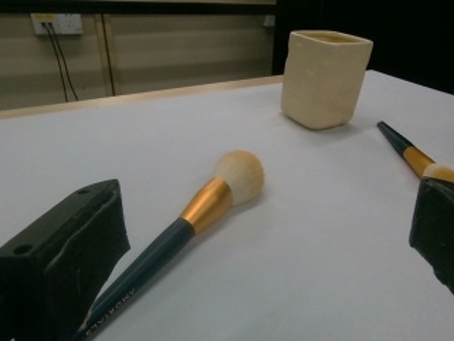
I'm about to grab the cup. How wide is it?
Best guess: 97mm.
how far the makeup brush at column 233, row 186 from the cup at column 329, row 54
Best guess: 204mm.
Which has the larger depth value, the makeup brush at column 233, row 186 or the cup?
Looks like the cup.
